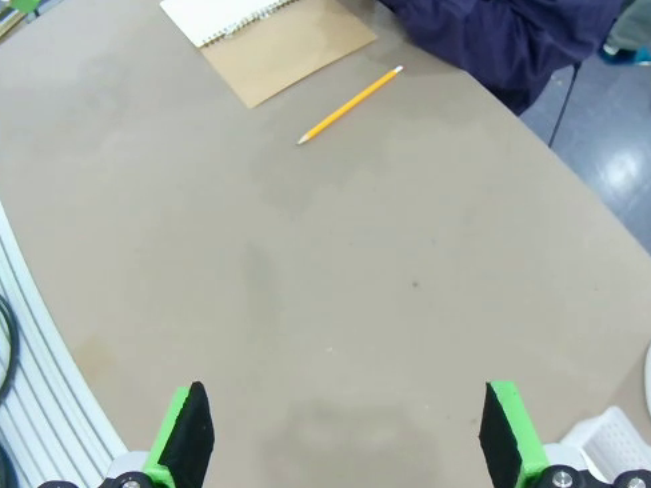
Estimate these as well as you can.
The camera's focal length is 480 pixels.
true distance the point at (376, 444) to the point at (102, 214) (meters) = 0.403
true distance the point at (167, 47) to the point at (415, 151) (meters) = 0.383
true distance the point at (280, 167) to the point at (570, 467) (meters) = 0.497
the point at (280, 167) observed depth (meters) = 0.553
the point at (102, 214) compared to the point at (376, 444), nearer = point at (376, 444)
the point at (167, 47) z-depth (meters) = 0.633
the point at (459, 180)/the point at (570, 467) farther from lens = point at (459, 180)
